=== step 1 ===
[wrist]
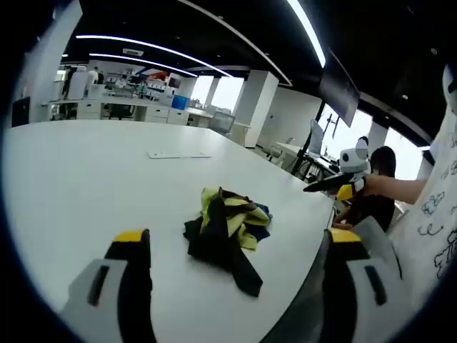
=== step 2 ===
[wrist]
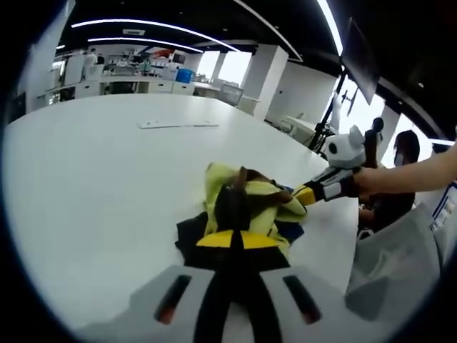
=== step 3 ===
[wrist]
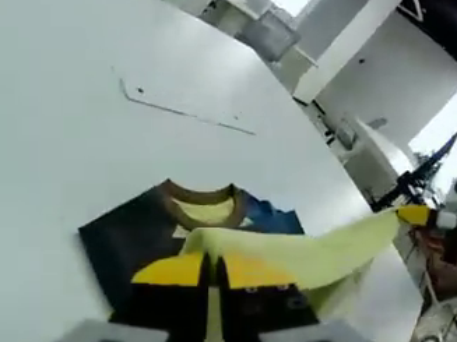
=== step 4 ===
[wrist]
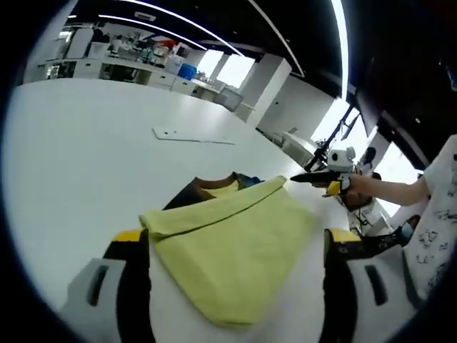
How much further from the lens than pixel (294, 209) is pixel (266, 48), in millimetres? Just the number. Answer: 3241
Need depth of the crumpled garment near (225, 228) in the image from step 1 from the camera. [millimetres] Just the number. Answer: 232
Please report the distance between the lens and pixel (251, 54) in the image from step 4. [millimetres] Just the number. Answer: 4520
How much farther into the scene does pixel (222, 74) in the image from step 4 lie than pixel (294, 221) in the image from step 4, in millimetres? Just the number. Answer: 5161
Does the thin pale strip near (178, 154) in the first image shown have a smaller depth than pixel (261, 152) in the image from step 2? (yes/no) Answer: no
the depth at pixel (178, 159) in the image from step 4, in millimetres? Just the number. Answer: 300
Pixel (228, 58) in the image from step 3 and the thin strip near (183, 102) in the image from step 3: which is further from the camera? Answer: pixel (228, 58) in the image from step 3
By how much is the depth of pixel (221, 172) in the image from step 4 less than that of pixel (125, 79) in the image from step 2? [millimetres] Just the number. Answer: 1178
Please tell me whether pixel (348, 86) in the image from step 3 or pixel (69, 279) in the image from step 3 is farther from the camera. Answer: pixel (348, 86) in the image from step 3
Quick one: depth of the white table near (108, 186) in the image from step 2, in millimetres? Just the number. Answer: 169
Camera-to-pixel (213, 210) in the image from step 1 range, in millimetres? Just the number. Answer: 245
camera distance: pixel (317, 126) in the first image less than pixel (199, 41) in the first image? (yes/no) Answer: yes
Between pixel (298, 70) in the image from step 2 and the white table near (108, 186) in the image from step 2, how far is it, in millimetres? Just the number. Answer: 5706
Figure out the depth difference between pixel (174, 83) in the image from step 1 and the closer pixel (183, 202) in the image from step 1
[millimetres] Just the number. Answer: 4116
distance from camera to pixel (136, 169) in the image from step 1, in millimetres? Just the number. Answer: 388
